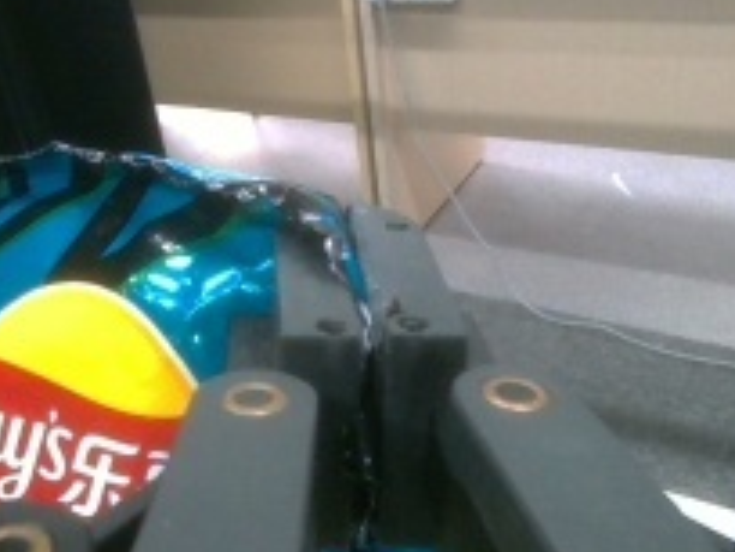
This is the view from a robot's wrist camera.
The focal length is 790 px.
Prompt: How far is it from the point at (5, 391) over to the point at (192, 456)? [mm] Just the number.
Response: 73

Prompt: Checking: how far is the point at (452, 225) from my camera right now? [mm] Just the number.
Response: 1923

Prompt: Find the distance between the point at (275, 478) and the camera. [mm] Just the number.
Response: 62

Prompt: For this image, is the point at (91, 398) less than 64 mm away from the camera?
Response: No.

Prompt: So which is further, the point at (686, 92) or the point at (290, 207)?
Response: point at (686, 92)

